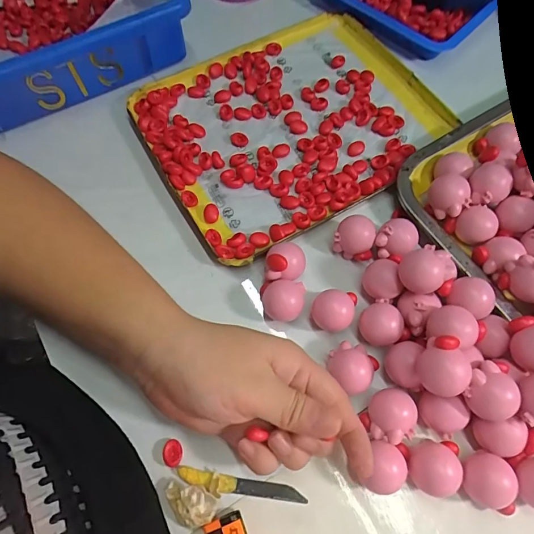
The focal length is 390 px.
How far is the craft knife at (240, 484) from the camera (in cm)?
24.4
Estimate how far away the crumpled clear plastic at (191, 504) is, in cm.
23.5
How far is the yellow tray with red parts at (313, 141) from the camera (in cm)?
35.1
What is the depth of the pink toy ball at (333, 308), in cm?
27.8
